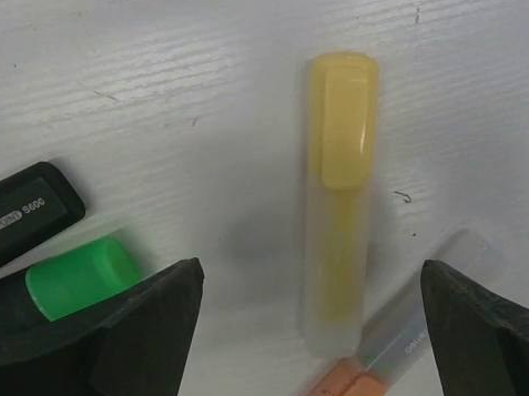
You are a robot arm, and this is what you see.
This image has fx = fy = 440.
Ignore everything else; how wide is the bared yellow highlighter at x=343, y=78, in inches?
0.9

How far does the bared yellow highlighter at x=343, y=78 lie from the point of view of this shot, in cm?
14.0

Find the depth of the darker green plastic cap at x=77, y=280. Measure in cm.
15.4

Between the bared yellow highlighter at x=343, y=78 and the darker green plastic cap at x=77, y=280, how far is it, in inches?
4.6

